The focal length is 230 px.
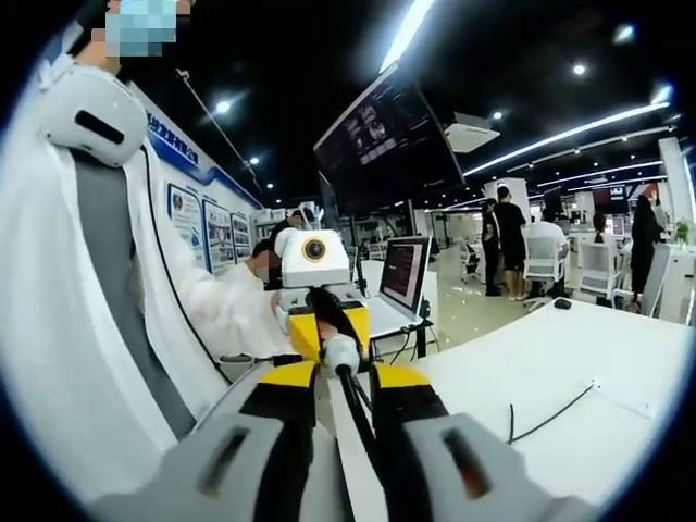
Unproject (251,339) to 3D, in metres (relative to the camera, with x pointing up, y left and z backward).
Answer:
(-0.115, 0.142, -0.303)

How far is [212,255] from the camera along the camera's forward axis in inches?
92.63

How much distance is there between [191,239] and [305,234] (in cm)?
226.8

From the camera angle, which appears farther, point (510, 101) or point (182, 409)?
point (510, 101)

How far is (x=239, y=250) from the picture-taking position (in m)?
3.307

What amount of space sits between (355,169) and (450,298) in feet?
10.602

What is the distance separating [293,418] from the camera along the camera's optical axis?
65mm

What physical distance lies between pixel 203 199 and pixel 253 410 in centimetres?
280.4

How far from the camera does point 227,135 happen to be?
7.945ft

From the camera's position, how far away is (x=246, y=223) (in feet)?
12.217

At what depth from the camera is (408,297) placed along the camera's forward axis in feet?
2.209

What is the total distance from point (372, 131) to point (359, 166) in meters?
0.153

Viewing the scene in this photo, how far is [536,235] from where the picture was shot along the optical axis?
187.5cm

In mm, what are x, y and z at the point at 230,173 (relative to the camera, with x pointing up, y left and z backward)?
(1325, 1781, -2934)

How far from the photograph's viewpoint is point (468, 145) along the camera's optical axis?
287.0 cm

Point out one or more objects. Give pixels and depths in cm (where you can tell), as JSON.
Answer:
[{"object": "dark cable", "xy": [357, 415]}, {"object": "gland", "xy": [340, 351], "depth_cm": 13.2}]

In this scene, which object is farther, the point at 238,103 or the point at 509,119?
the point at 509,119

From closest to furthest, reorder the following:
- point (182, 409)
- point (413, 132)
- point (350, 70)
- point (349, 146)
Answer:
point (182, 409) → point (413, 132) → point (349, 146) → point (350, 70)
